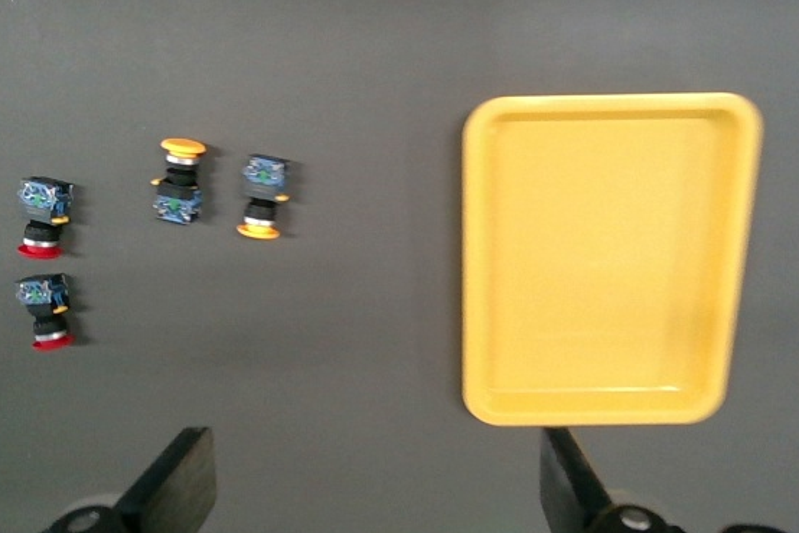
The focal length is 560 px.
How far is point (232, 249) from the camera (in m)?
0.58
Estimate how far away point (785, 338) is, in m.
0.58
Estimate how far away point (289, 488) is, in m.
0.65
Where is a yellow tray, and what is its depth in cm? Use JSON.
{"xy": [609, 204], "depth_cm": 54.8}
